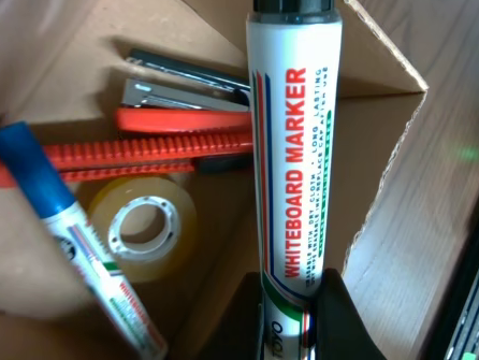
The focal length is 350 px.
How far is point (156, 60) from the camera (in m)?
0.181
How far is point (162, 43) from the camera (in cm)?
18.9
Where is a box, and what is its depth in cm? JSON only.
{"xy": [26, 296], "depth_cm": 17.0}
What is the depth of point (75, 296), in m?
0.181
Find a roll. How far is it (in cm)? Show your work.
Location: (143, 214)
Opposite edges: (119, 178), (178, 267)
Size in pixels = sqrt((178 - 119)^2 + (267 - 178)^2) = 107 px
Actual size: about 5.7 cm
Depth = focal length * actual size / size in pixels = 350 * 5.7 / 107 = 18.6 cm
